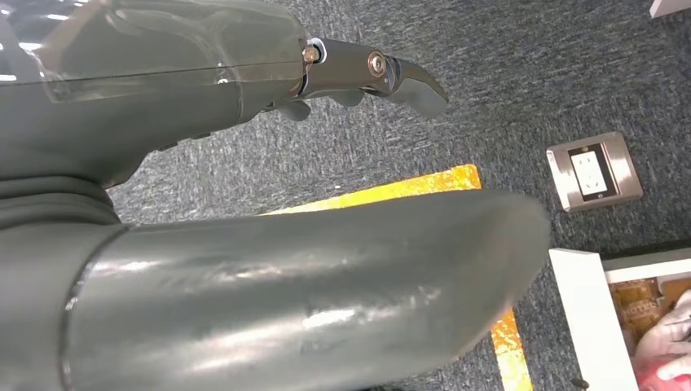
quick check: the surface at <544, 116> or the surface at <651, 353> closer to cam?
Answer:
surface at <651, 353>
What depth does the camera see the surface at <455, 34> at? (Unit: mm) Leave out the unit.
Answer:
683
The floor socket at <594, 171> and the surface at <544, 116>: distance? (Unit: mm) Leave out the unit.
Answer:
124
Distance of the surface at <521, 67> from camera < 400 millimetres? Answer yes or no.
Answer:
no
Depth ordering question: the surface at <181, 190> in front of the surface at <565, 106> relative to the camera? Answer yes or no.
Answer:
no
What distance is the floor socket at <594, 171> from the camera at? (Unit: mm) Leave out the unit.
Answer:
581
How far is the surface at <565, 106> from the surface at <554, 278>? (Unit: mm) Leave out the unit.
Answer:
301
